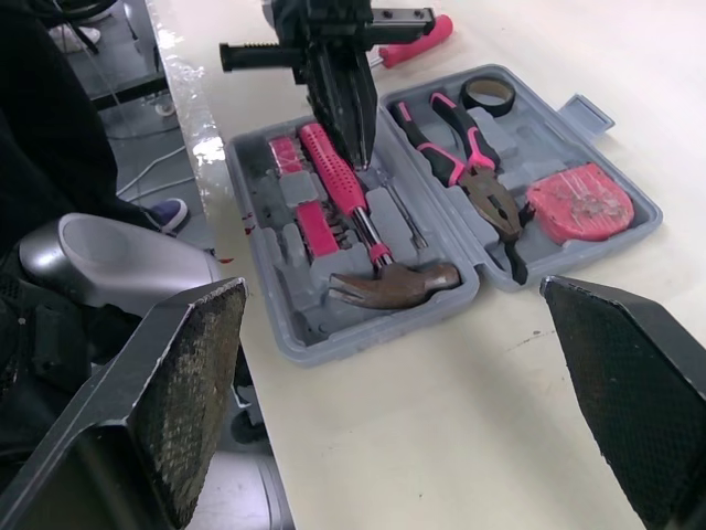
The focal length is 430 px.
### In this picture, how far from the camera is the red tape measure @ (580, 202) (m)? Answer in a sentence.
In camera coordinates, the red tape measure @ (580, 202) has a depth of 0.27m.

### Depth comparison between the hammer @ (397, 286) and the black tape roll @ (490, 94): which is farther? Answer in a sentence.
Between the hammer @ (397, 286) and the black tape roll @ (490, 94), the more distant from the lens is the black tape roll.

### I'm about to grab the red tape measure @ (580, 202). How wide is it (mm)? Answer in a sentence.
To grasp the red tape measure @ (580, 202), the gripper must open about 61mm.

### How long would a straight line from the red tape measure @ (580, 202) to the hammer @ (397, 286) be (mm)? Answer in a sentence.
The distance from the red tape measure @ (580, 202) to the hammer @ (397, 286) is 132mm.

